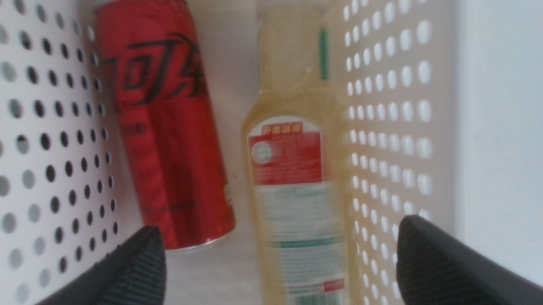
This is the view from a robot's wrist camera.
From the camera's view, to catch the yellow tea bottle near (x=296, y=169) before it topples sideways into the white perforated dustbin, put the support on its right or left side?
Right
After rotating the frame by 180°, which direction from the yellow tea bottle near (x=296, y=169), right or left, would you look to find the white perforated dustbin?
Left
